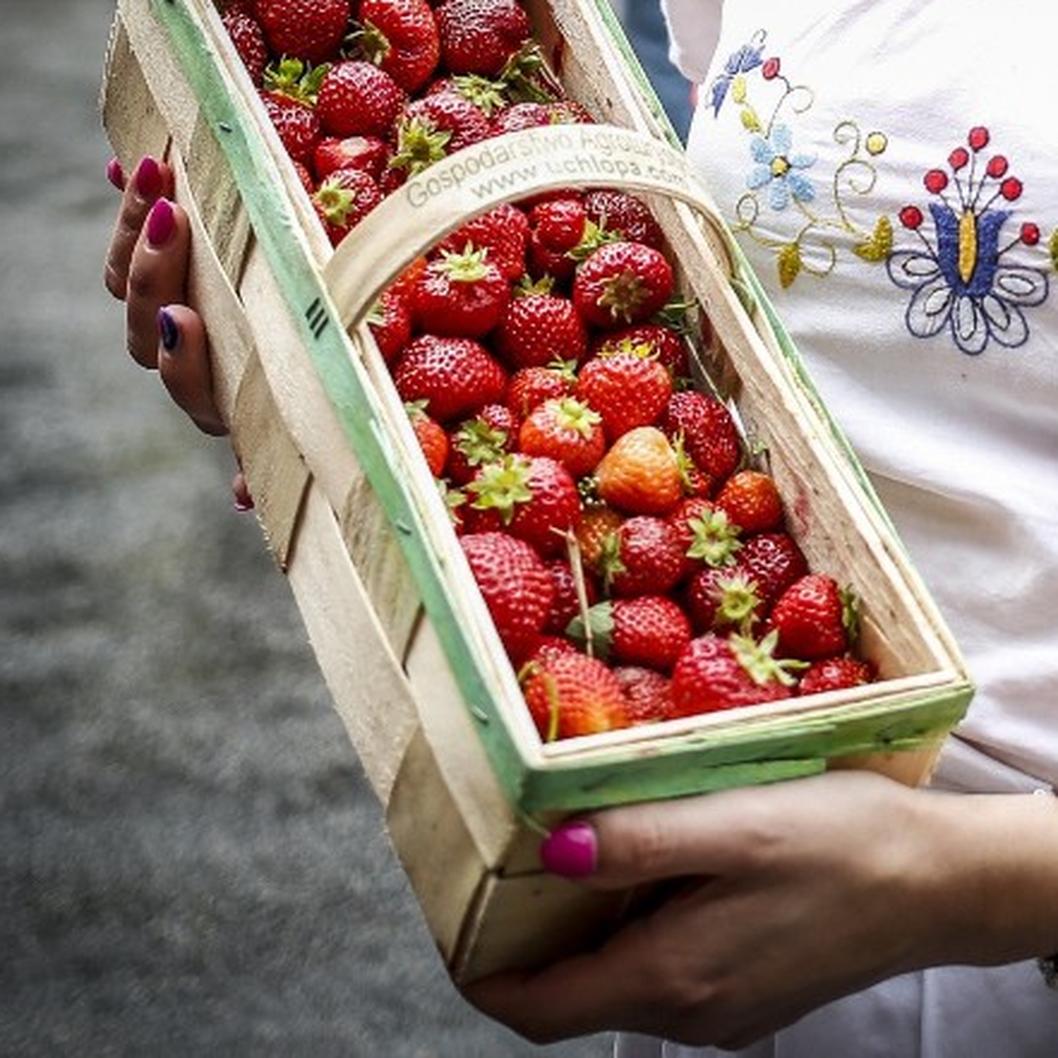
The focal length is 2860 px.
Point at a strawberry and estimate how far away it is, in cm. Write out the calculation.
Location: (509, 588)
Edge pixels: (488, 533), (533, 648)
Size in pixels = √((533 - 488)² + (648 - 533)²) = 123 px
Actual size ≈ 3.8 cm
Depth = focal length × actual size / size in pixels = 2860 × 3.8 / 123 = 88.4 cm
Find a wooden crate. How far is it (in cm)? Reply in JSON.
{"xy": [363, 433], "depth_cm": 87.0}
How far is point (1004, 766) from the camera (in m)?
0.955
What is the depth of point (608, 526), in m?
0.938
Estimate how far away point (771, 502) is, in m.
0.950
